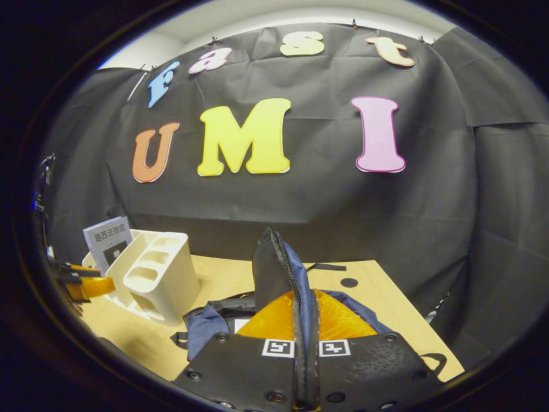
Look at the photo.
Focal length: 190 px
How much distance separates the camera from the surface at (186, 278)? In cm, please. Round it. 42 cm.
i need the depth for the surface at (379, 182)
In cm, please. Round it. Maybe 53 cm.
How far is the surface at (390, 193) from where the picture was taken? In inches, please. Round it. That's 21 in.
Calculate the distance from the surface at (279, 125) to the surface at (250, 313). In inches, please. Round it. My estimate is 25 in.
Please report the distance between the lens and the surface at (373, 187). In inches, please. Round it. It's roughly 21 in from the lens.
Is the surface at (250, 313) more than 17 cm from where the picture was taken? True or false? true
